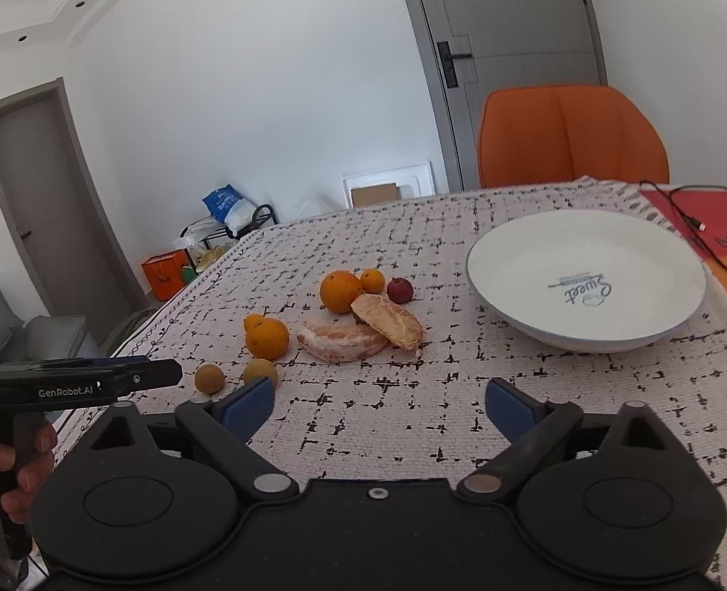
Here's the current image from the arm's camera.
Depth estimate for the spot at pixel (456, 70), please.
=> 1.38 metres.
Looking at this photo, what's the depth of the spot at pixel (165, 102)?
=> 1.77 metres.
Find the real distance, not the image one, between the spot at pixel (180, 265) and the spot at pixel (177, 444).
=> 2.49 metres.
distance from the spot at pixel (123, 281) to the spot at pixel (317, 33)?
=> 2.27 metres.
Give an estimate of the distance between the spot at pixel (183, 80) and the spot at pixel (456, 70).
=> 1.57 metres.
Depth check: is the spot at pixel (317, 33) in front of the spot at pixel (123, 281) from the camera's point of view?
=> Yes.
